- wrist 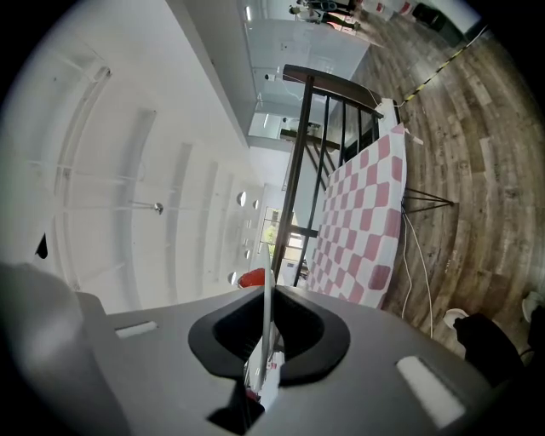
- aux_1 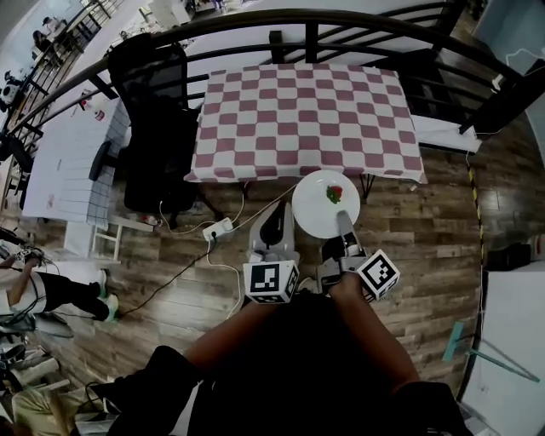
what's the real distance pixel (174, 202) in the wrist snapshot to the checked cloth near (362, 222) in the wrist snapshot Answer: 371 cm
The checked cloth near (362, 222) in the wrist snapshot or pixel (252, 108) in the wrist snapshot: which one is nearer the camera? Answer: The checked cloth near (362, 222) in the wrist snapshot
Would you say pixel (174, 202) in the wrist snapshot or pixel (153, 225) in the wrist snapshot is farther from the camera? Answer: Pixel (174, 202) in the wrist snapshot
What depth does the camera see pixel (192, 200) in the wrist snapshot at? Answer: 337 cm
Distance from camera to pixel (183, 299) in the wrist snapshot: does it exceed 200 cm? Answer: Yep
